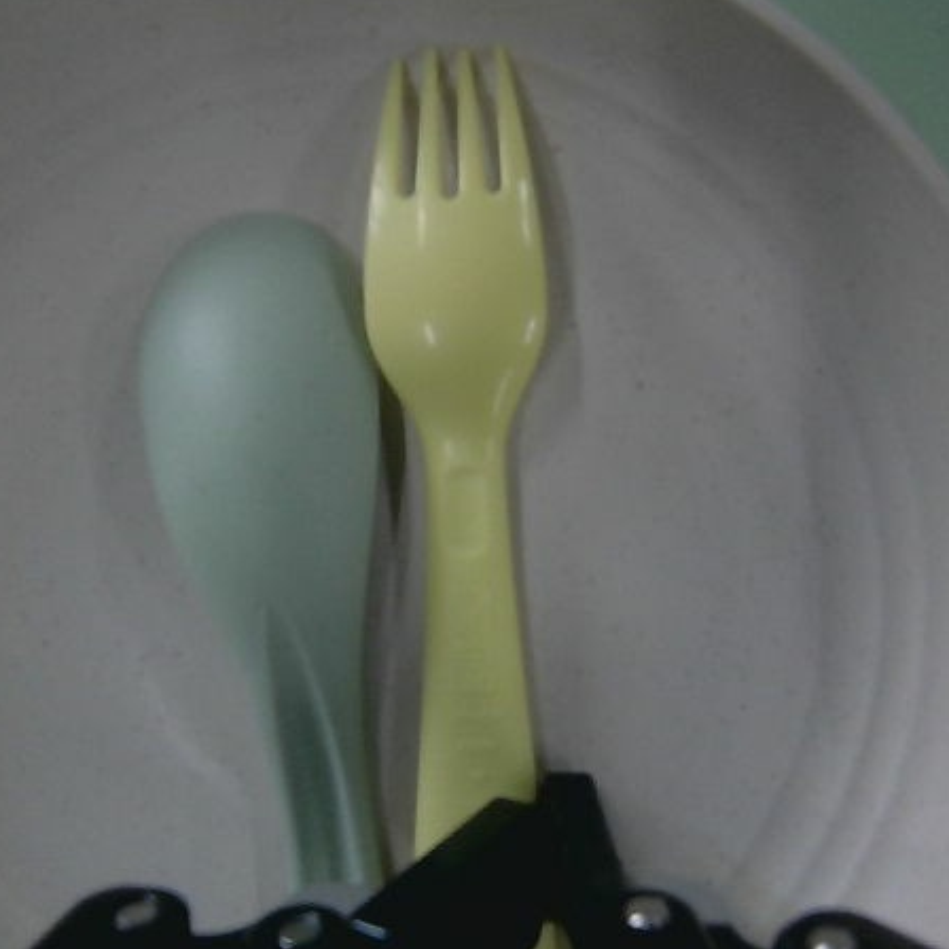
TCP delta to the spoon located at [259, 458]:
Left: 40 mm, up: 63 mm, back: 11 mm
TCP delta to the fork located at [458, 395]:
Left: 11 mm, up: 72 mm, back: 9 mm
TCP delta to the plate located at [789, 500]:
Right: 41 mm, up: 55 mm, forward: 1 mm
